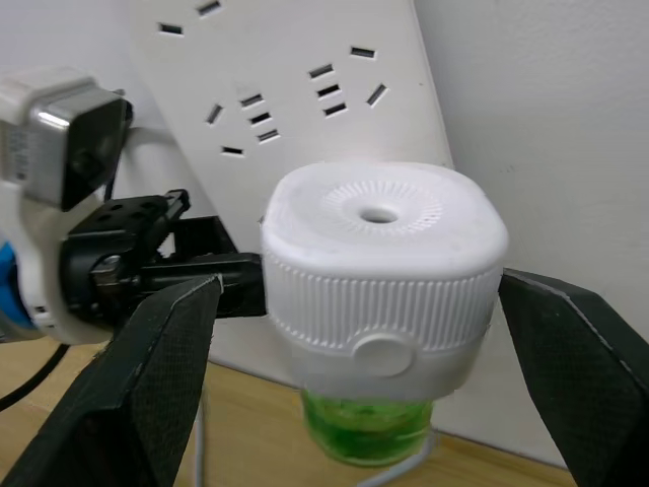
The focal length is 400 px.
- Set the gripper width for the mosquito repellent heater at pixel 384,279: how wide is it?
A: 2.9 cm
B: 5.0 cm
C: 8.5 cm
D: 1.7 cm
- B: 5.0 cm
